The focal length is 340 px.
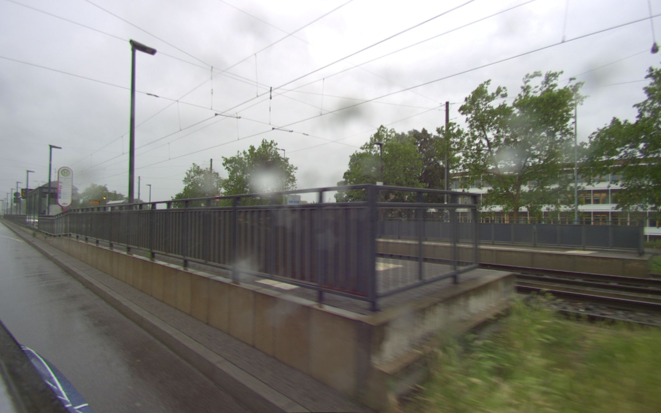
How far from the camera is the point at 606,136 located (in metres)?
21.4

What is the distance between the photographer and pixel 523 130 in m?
22.3

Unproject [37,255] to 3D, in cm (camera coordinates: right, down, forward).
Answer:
(-1010, 172, 1204)

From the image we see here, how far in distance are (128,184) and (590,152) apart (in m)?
27.8

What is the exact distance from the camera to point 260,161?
53.4 metres

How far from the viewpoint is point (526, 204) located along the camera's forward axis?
25.8 meters

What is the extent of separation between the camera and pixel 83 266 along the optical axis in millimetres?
8308

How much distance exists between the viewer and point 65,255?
10823 mm

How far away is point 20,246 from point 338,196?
35.3 metres

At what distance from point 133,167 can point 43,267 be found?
13.9ft

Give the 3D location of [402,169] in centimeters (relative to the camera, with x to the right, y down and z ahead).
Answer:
(685, -308, 3058)

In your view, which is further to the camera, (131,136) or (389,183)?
(389,183)

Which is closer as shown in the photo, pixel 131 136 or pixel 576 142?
pixel 131 136

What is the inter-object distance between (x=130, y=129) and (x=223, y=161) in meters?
44.3

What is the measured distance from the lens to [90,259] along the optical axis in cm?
894

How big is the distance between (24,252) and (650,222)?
21.6 m

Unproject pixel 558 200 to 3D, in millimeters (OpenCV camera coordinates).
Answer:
(20841, -442, 30643)

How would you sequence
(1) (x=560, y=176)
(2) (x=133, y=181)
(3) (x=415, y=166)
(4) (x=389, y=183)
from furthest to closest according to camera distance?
(3) (x=415, y=166) → (4) (x=389, y=183) → (1) (x=560, y=176) → (2) (x=133, y=181)

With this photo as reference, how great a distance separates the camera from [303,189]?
44.4 m

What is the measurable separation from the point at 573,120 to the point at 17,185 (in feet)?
182

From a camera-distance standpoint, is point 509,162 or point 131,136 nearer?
point 131,136

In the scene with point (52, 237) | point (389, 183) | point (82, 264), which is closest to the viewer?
point (82, 264)

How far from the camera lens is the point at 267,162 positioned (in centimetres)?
5360
